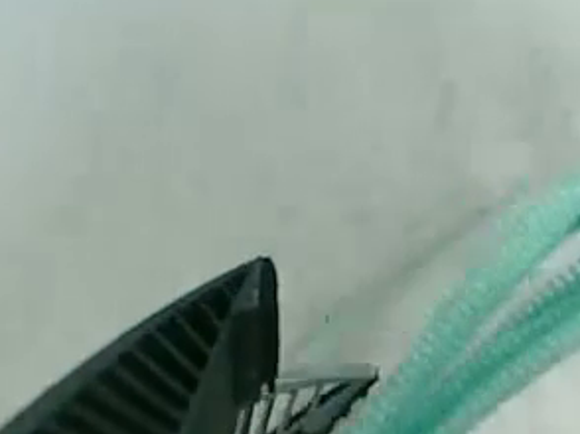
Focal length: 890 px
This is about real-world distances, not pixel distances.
1. how far apart point x=16, y=290 and point x=206, y=245
88 millimetres.
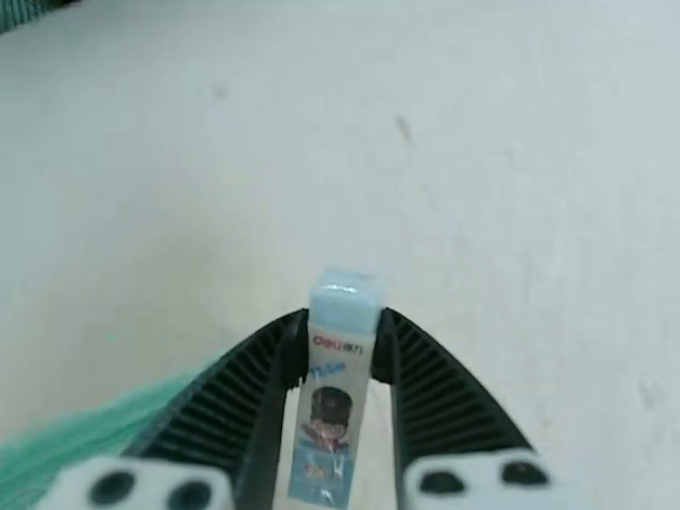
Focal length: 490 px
2. how far apart point x=655, y=110 and point x=463, y=180
109 millimetres.
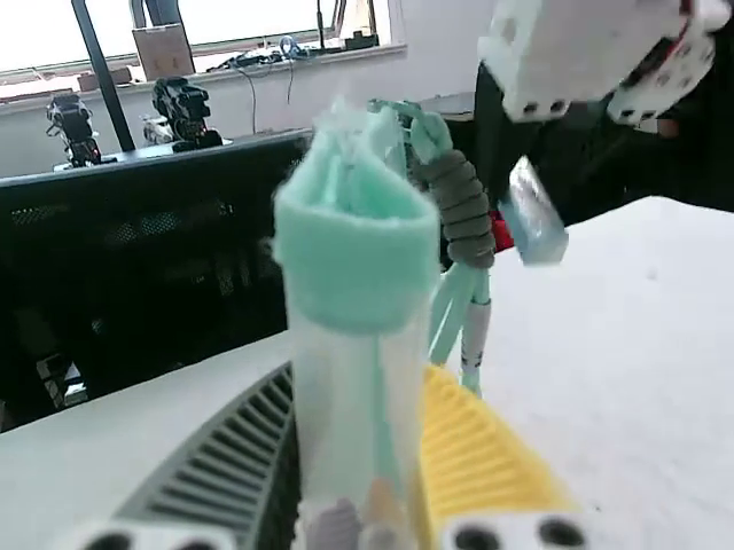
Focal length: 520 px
3. how far apart point x=447, y=72 and point x=506, y=447
2766 millimetres.
